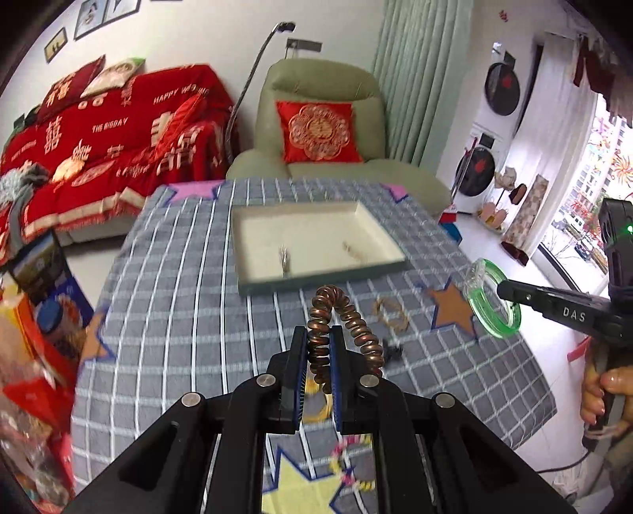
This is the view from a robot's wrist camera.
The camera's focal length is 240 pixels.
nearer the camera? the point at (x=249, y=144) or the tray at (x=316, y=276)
the tray at (x=316, y=276)
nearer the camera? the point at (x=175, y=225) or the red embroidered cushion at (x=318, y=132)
the point at (x=175, y=225)
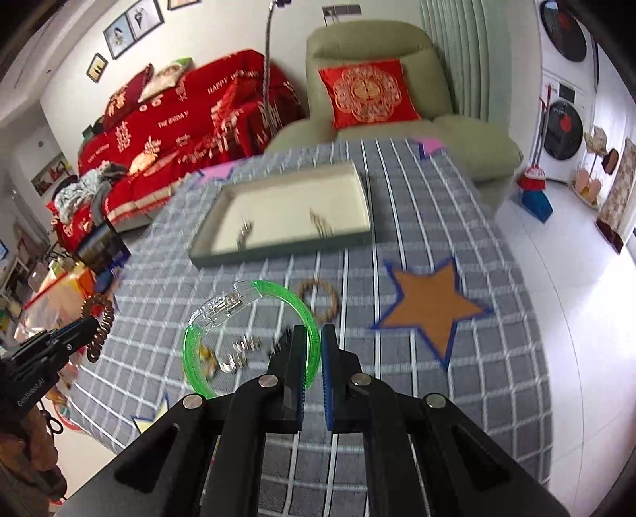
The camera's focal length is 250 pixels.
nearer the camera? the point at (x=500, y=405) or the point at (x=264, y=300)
the point at (x=500, y=405)
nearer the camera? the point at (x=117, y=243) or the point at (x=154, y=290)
the point at (x=154, y=290)
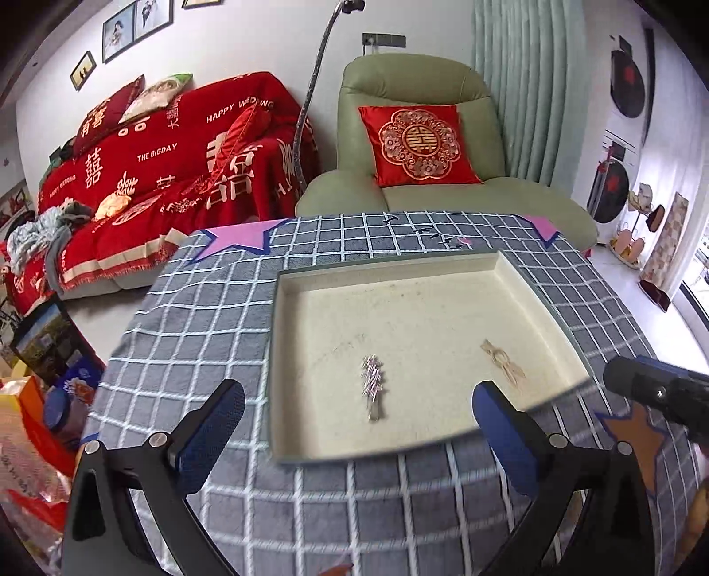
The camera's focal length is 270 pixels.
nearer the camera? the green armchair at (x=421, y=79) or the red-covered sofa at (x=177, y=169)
the green armchair
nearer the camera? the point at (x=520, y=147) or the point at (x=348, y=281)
the point at (x=348, y=281)
